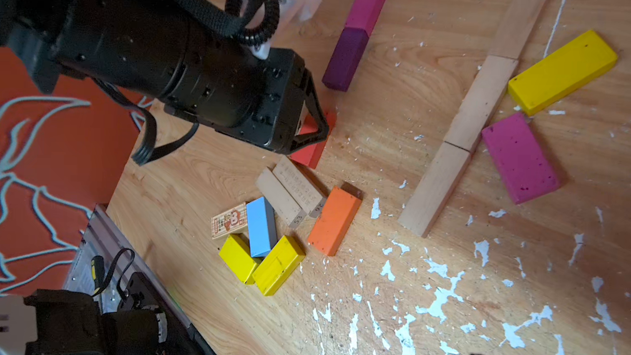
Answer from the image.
The side of the image the yellow block near 584,59 must move toward to reach the yellow plank near 234,252 is the left.
Horizontal move in the image needed to bring the magenta block near 367,5 to the yellow plank near 234,252: left.
To place the purple block near 523,167 at the yellow plank near 234,252, the robot would have to move it horizontally to the left in the image.
The vertical direction in the picture that takes the purple block near 523,167 to the magenta block near 367,5 is up.
the depth move for the yellow block near 584,59 to reach the magenta block near 367,5, relative to the camera, is farther
